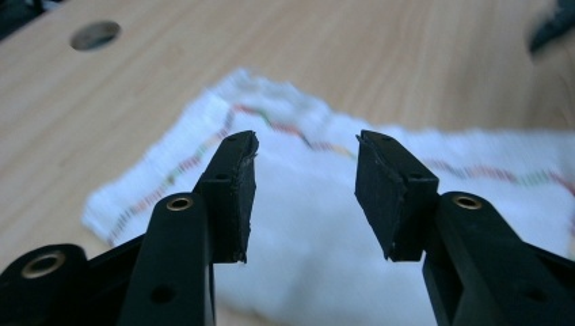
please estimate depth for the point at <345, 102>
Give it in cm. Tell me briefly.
The point at <345, 102> is at a depth of 22.6 centimetres.
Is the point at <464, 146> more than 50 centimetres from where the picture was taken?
no
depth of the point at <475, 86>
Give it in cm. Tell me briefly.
From where the picture was taken, the point at <475, 86> is about 22.8 centimetres away.
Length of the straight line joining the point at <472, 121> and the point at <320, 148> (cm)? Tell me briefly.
The point at <472, 121> and the point at <320, 148> are 11.1 centimetres apart.
